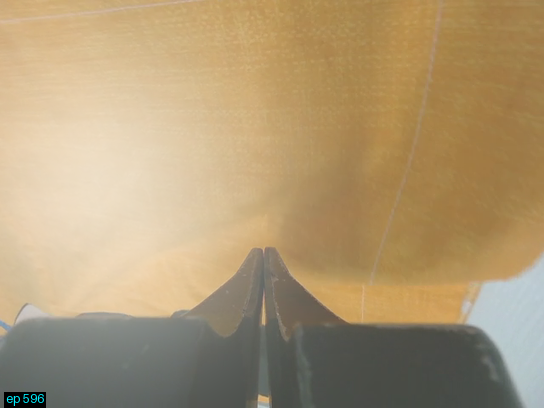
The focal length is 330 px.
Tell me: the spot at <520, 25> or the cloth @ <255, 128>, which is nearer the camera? The spot at <520, 25>.
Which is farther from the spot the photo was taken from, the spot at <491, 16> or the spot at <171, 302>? The spot at <171, 302>.
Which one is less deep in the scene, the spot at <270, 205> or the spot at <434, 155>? The spot at <434, 155>.
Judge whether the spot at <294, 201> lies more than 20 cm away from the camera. No.
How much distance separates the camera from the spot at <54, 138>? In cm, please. 15.2 cm.
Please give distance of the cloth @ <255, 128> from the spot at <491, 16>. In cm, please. 7.4 cm.
